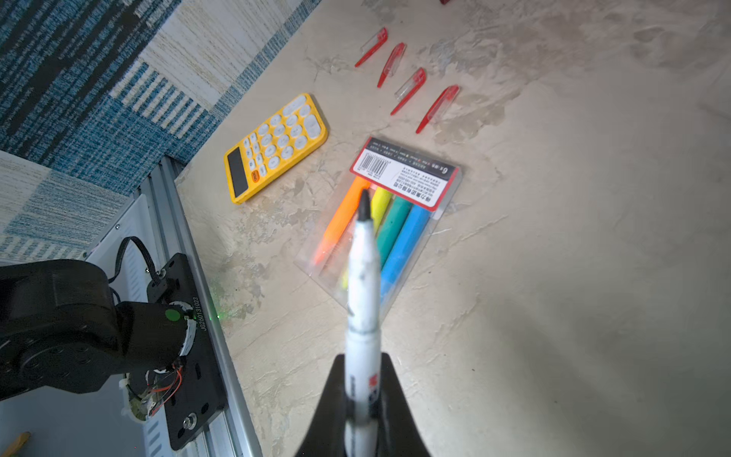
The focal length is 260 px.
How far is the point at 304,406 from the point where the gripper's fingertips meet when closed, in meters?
0.156

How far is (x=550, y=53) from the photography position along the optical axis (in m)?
0.210

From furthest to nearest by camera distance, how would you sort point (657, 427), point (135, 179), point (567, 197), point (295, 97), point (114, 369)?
point (135, 179) > point (295, 97) > point (114, 369) > point (567, 197) > point (657, 427)

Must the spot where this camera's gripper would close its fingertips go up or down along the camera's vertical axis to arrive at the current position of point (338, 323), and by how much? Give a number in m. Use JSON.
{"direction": "down", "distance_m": 0.029}

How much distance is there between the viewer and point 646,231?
0.502ft

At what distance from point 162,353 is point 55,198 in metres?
0.371

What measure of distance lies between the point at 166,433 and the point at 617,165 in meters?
0.451

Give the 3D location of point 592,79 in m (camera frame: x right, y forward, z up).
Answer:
(0.172, 0.191, 0.101)

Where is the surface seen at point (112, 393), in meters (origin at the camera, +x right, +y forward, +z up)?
(-0.314, 0.324, -0.199)

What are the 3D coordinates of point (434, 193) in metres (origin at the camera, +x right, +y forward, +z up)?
(0.057, 0.200, 0.023)

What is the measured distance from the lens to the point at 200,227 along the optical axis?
1.148 ft

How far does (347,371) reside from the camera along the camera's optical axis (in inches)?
2.79

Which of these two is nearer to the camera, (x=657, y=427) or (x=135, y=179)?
(x=657, y=427)

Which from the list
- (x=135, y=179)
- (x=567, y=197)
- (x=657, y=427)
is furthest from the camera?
(x=135, y=179)

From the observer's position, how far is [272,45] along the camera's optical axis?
451 millimetres

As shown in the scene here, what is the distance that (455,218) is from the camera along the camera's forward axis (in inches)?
8.05

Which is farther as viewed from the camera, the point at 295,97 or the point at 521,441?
the point at 295,97

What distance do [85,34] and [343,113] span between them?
353 mm

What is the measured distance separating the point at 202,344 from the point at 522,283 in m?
0.303

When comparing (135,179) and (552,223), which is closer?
(552,223)

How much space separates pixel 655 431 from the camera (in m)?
0.130

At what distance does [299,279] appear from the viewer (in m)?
0.253

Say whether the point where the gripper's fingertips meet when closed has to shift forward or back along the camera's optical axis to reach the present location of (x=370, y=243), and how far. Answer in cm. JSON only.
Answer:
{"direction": "back", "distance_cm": 2.9}

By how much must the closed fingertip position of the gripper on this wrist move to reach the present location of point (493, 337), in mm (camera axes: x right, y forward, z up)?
(89, 76, -19)

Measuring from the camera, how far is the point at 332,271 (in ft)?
0.718

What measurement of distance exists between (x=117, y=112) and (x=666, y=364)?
0.635 m

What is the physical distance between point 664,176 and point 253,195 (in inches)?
14.12
